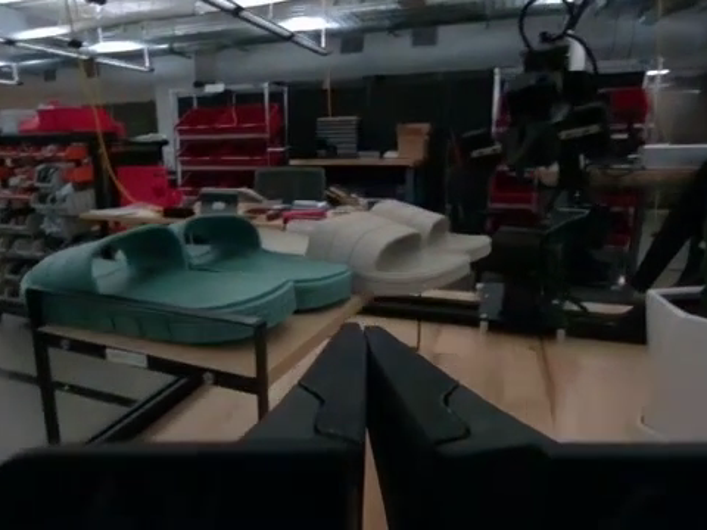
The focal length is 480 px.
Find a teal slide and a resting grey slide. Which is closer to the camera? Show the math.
Teal slide: pixel (130, 267), depth ≈ 43.5 cm
Resting grey slide: pixel (444, 242), depth ≈ 52.7 cm
Depths: 43.5 < 52.7
Closer to the camera: teal slide
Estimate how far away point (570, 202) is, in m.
0.71
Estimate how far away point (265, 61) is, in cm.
536.6
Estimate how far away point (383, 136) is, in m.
5.23
